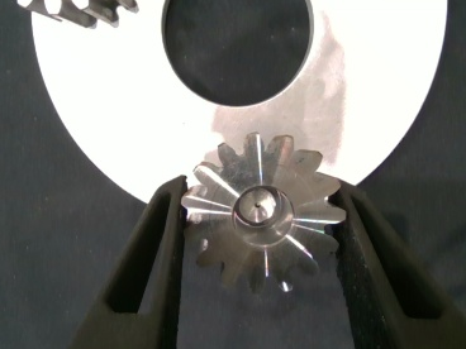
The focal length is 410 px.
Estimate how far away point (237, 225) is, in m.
0.11
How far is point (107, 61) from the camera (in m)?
0.14
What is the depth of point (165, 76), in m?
0.14
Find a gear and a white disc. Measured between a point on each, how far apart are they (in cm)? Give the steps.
Gear: at (261, 211), depth ≈ 10.8 cm
White disc: at (144, 127), depth ≈ 14.5 cm
Difference across the image ≈ 4.8 cm
Depth difference = 14.5 - 10.8 = 3.7 cm
Total distance = √(difference across the image² + depth difference²) = √(4.8² + 3.7²) = 6.1 cm
